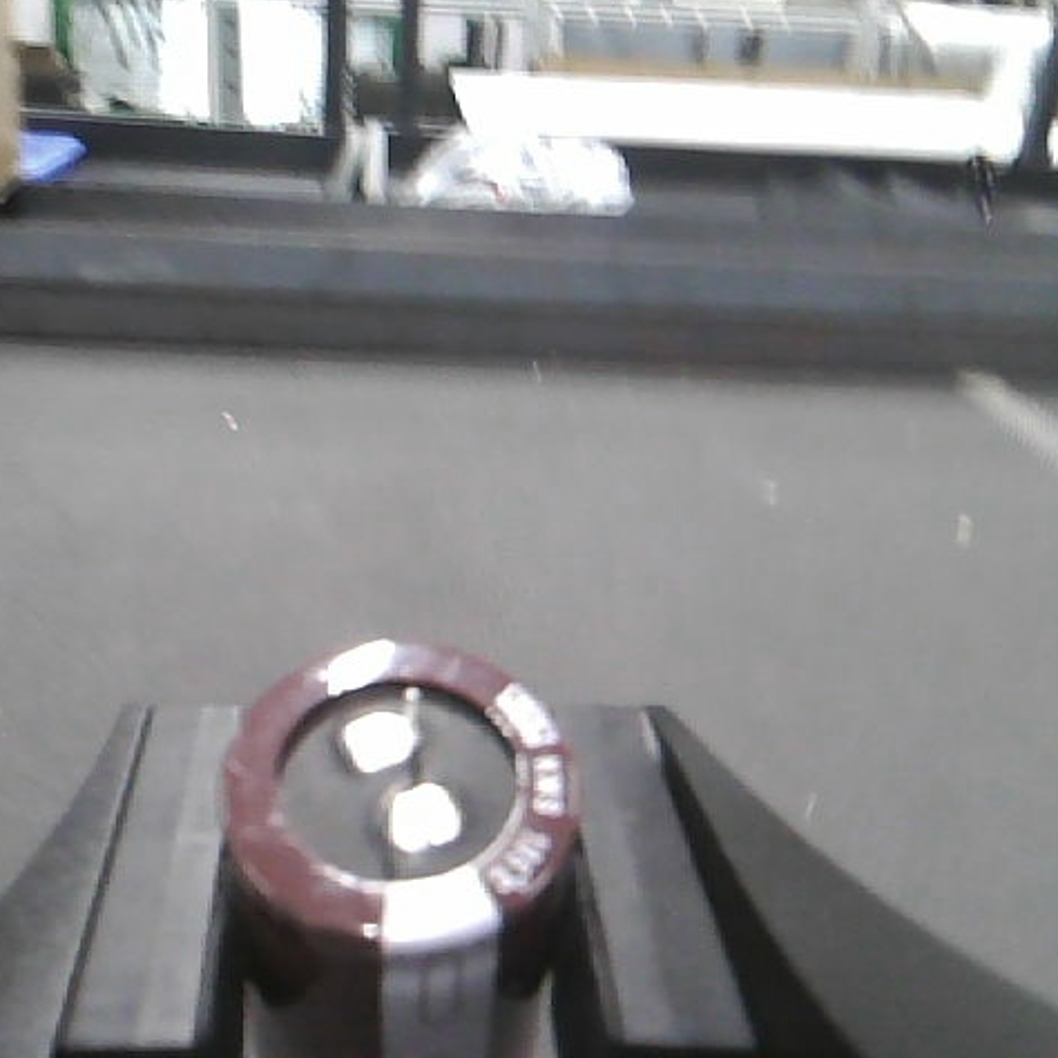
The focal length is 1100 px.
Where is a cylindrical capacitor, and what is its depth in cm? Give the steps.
Pixel: (402, 789)
Endpoints: (231, 849), (572, 849)
Size in pixels = 572 − 231 = 341 px
Physical size ≈ 2.9 cm
Distance from the camera = focal length × physical size ÷ size in pixels = 1100 × 2.9 ÷ 341 = 9.4 cm
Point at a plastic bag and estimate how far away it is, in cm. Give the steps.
Pixel: (536, 175)
Endpoints: (415, 167), (629, 179)
Size in pixels = √((629 − 415)² + (179 − 167)²) = 214 px
Physical size ≈ 27.4 cm
Distance from the camera = focal length × physical size ÷ size in pixels = 1100 × 27.4 ÷ 214 = 140.8 cm
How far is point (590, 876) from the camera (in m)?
0.092
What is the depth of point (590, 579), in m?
0.515
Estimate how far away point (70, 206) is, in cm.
97.0
